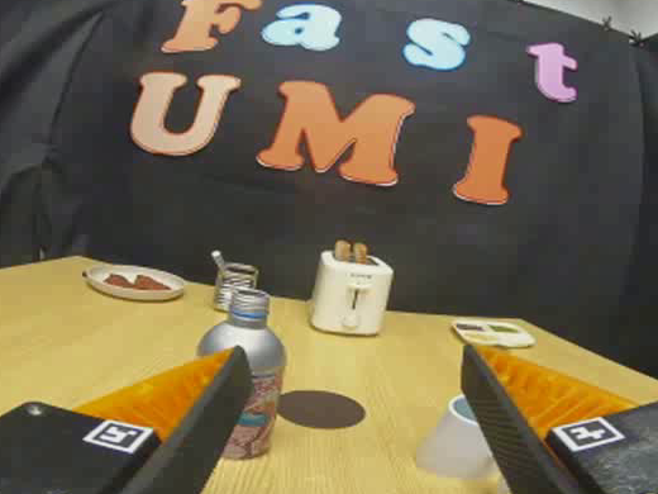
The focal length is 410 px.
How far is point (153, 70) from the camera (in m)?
1.00
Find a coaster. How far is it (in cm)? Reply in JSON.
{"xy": [322, 409], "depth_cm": 38.9}
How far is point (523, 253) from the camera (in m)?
0.97
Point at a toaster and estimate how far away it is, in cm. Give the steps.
Position in the image: (351, 291)
Edges: (314, 285), (386, 301)
Size in pixels = sqrt((386 - 314)**2 + (301 - 285)**2) = 74 px
True size ~ 12.7 cm
Distance from the camera = focal length * true size / size in pixels = 410 * 12.7 / 74 = 70.4 cm
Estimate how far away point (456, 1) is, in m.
1.00
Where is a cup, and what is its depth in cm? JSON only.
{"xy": [456, 438], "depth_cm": 27.2}
